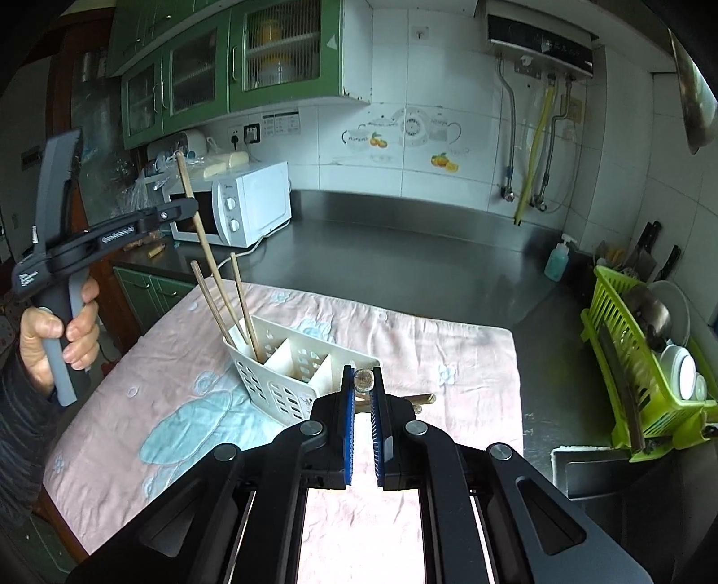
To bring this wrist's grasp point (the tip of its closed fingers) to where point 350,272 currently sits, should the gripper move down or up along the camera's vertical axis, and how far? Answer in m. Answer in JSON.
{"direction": "up", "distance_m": 0.127}

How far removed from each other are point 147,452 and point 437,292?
711 mm

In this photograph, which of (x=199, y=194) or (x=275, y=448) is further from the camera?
(x=199, y=194)

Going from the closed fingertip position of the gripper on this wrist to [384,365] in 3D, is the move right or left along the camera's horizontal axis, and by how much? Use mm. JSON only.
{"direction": "right", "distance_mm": 45}

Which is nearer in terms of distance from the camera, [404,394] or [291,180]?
[404,394]

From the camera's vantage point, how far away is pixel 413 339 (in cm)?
52.3

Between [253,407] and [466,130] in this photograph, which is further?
[466,130]

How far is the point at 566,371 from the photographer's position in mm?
461

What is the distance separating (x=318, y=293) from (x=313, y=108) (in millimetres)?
739

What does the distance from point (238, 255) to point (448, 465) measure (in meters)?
0.891

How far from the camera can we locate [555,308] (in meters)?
0.637

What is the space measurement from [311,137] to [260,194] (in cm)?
32.4

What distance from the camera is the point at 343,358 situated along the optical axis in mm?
320

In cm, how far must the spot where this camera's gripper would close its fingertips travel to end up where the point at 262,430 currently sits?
31.3

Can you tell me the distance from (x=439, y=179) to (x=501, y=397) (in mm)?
780

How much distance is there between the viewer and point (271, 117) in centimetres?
89.3

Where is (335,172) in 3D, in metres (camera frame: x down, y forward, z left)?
(-0.518, 0.983, 0.088)

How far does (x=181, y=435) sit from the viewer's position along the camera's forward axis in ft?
1.109

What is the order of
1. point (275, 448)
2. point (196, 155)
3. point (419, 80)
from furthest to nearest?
1. point (196, 155)
2. point (419, 80)
3. point (275, 448)

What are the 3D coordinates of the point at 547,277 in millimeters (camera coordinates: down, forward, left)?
(-97, 779, -646)

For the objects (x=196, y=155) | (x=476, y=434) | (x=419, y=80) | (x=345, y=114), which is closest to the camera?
(x=476, y=434)

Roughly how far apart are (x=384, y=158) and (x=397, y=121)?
0.491 feet

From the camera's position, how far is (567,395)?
16.23 inches

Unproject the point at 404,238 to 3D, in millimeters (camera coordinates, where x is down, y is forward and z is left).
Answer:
(-236, 944, -162)

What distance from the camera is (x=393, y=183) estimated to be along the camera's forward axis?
953 mm

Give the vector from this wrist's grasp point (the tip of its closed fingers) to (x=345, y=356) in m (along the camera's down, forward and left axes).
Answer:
(0.022, 0.188, 0.016)

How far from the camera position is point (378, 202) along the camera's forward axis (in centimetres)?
99.2
